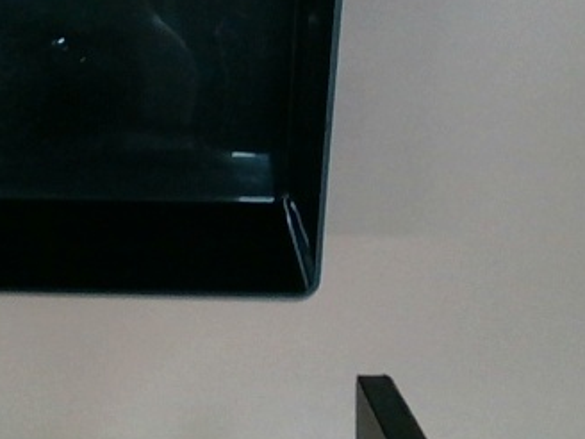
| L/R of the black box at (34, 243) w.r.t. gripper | Left |
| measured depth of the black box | 44.3 centimetres |
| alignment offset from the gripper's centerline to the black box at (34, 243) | 9.2 centimetres left, 4.1 centimetres down |
